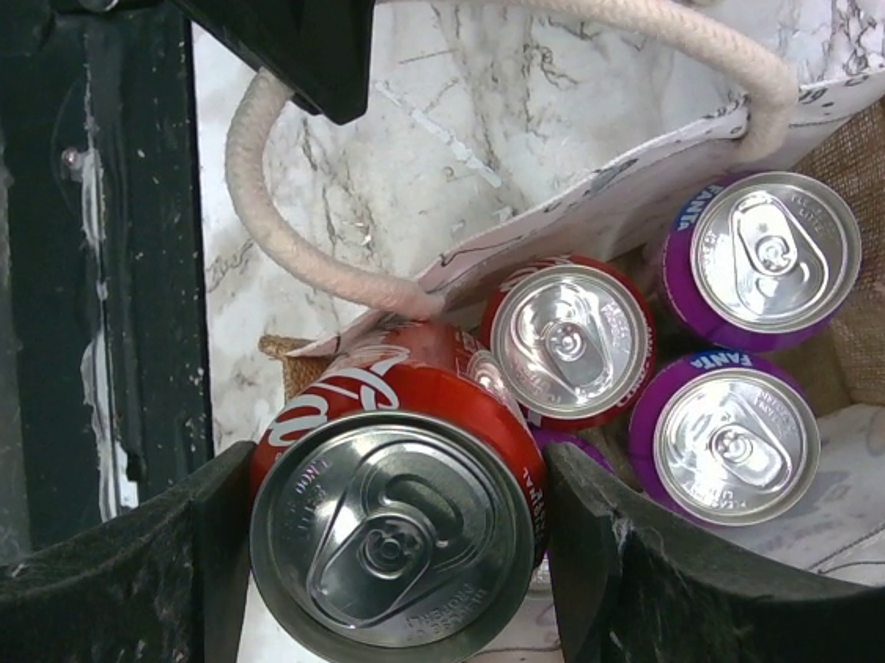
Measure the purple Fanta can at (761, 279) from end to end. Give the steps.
Physical span ≈ 6.0 cm
Opposite edges: (761, 173), (761, 351)
Apparent span = 351 - 173 = 178 px
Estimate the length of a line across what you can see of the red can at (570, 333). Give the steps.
Physical span ≈ 6.1 cm
Opposite edges: (532, 263), (616, 416)
Apparent span = √((616 - 532)² + (416 - 263)²) = 175 px
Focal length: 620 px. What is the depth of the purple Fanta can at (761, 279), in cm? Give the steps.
Distance from the camera = focal length · physical span / apparent span = 620 · 6.0 / 178 = 20.9 cm
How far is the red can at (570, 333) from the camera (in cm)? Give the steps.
Distance from the camera = focal length · physical span / apparent span = 620 · 6.1 / 175 = 21.6 cm
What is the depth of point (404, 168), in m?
0.340
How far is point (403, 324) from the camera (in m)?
0.193
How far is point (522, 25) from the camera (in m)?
0.327
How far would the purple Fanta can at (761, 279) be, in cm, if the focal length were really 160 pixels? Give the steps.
Distance from the camera = focal length · physical span / apparent span = 160 · 6.0 / 178 = 5.4 cm
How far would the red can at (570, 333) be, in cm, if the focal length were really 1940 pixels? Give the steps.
Distance from the camera = focal length · physical span / apparent span = 1940 · 6.1 / 175 = 67.6 cm
